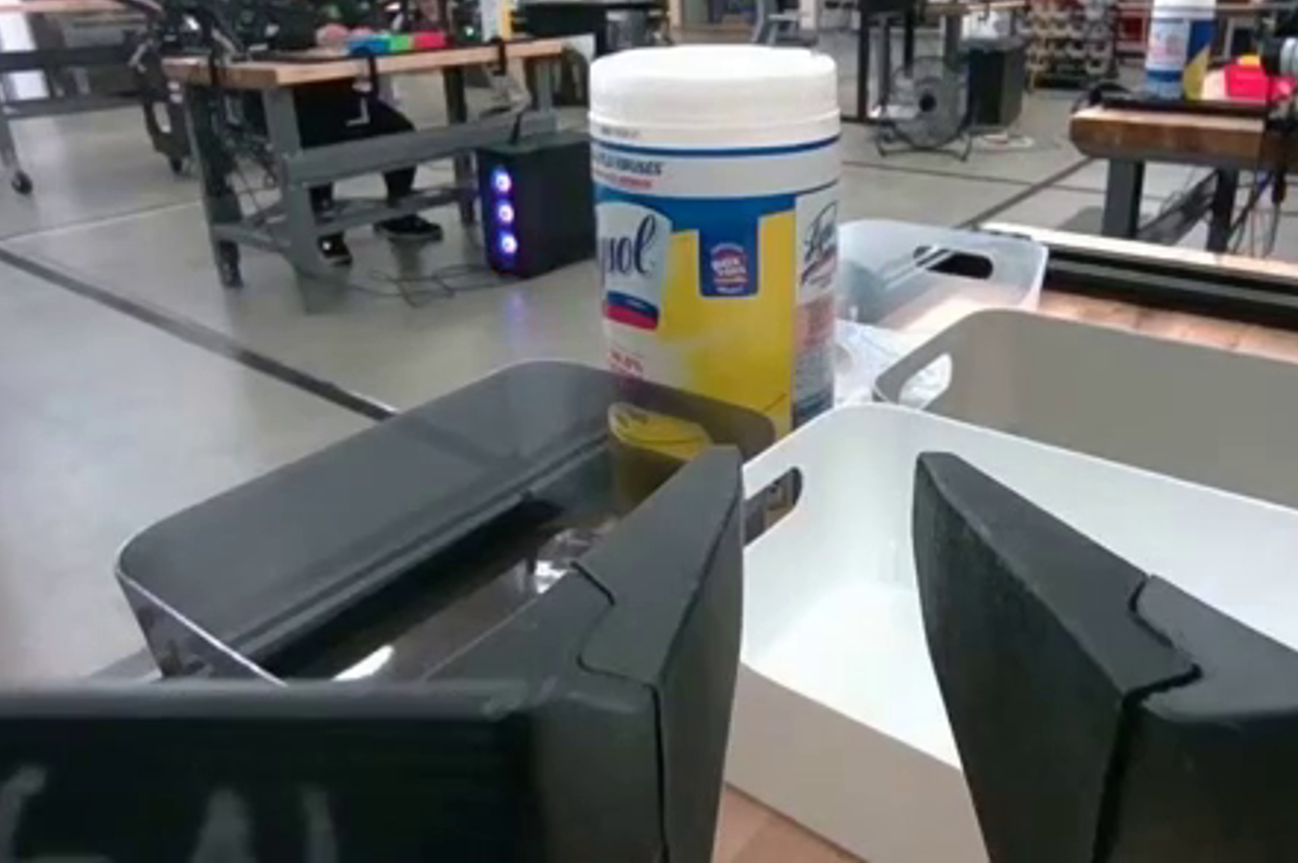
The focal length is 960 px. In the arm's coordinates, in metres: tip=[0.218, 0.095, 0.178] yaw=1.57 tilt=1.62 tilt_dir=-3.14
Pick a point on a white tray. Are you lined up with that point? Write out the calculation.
White tray: at (844, 755)
Spot straight below the gripper: below the image
Gap right in the image ≈ 0.015 m
Gap up in the image ≈ 0.119 m
Image right, in the arm's axes = (cos(yaw), sin(yaw)) = (cos(1.57), sin(1.57)) = (0.001, 1.000)
Image up, in the arm's axes = (-sin(yaw), cos(yaw)) = (-1.000, 0.001)
Move = gap right × image right + gap up × image up = 0.015 × (0.001, 1.000) + 0.119 × (-1.000, 0.001) = (-0.119, 0.015) m
Target = tip + move = (0.218, 0.095) + (-0.119, 0.015) = (0.099, 0.110) m
Length of the move = √((-0.119)² + 0.015²) = 0.120 m
Lined up (within 0.02 m)? 0.120 ≥ 0.02, so no
